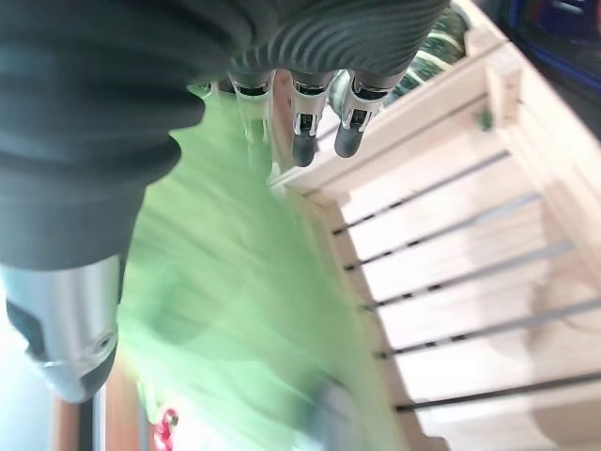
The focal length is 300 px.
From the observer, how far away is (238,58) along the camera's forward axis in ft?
0.24

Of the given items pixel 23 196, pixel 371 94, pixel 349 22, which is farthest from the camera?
pixel 371 94

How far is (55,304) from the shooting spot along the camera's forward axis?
0.204 ft

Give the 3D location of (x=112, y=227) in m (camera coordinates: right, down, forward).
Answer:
(-0.036, -0.002, 0.062)

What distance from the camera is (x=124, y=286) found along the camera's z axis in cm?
14.4

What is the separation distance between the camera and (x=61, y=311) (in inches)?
2.50

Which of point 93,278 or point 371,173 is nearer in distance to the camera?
point 93,278

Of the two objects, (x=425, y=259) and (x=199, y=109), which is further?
(x=425, y=259)

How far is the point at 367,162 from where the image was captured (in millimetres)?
424

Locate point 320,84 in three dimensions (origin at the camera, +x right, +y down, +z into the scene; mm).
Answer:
(16, -71, 137)

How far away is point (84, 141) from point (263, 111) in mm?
108

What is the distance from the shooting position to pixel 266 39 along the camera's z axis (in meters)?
0.07

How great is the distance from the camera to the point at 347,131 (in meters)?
0.16

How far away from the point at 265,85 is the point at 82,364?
0.395 feet

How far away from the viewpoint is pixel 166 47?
0.159 ft

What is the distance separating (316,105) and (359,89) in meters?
0.03

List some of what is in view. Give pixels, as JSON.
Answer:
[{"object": "green leaf", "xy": [226, 309]}]

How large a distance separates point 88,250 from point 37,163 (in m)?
0.02
